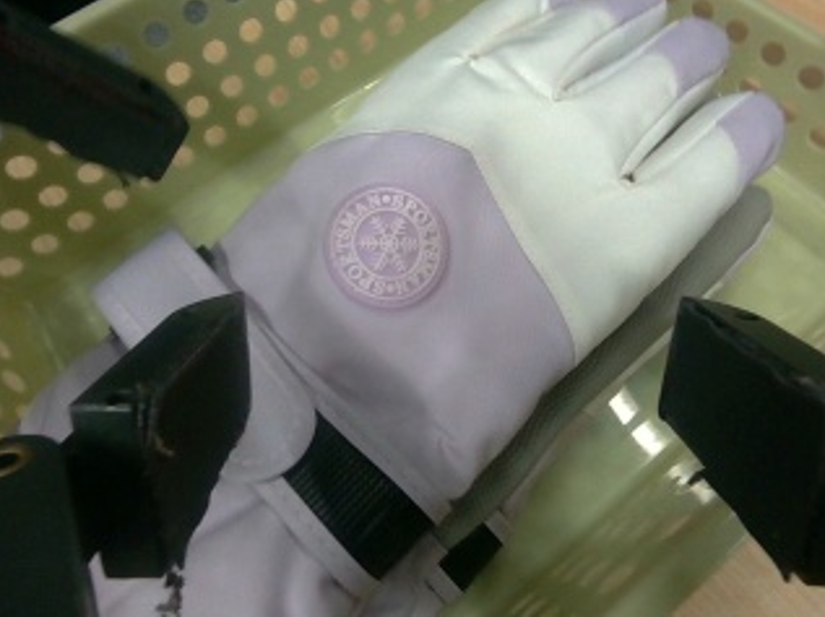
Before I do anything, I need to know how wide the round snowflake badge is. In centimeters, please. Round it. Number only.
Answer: 3
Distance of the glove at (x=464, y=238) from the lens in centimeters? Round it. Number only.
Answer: 14
